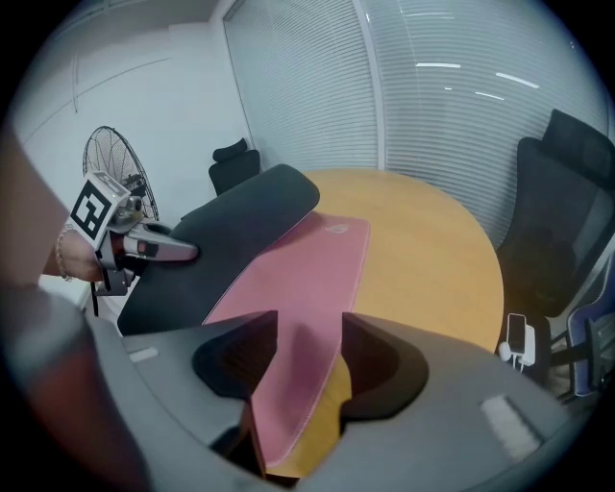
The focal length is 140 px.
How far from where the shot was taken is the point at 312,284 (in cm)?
19.4

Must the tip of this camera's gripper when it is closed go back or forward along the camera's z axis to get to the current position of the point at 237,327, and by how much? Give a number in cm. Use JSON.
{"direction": "back", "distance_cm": 4.5}

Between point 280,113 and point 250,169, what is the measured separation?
1.761ft

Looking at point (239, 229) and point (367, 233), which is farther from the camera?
point (367, 233)

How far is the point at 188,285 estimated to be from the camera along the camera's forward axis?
0.17 m

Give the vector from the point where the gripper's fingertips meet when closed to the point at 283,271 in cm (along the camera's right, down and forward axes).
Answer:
(-3.3, -0.8, 11.2)

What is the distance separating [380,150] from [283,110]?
2.231 ft

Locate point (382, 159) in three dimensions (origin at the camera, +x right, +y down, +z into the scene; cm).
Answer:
(34.4, -39.6, 58.9)

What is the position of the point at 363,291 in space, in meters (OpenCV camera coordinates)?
(0.069, 0.064, 0.176)

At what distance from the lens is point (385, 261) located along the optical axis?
0.21 m

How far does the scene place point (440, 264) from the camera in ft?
0.58

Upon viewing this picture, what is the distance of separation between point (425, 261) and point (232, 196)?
330 mm

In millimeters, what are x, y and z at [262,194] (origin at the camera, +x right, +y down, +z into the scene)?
(-82, -83, 237)

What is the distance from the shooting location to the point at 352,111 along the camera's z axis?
0.54 meters

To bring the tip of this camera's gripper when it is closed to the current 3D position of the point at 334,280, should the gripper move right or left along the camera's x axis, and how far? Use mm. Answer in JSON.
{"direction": "right", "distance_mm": 41}

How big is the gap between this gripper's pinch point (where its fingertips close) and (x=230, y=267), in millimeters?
164

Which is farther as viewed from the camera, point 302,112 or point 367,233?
point 302,112

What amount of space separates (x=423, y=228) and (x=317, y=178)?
0.52 meters

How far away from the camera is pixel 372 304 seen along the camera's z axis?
160 millimetres

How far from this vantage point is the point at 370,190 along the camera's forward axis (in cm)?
43.0

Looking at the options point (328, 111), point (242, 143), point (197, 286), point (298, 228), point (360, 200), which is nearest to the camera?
point (197, 286)

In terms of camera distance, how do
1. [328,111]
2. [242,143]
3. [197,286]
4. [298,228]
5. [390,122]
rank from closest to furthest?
[197,286], [298,228], [390,122], [328,111], [242,143]

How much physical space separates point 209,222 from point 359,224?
0.28 m

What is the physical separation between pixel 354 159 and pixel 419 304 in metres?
0.77

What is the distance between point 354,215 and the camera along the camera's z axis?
329 mm

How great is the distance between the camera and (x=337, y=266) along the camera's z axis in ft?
0.70
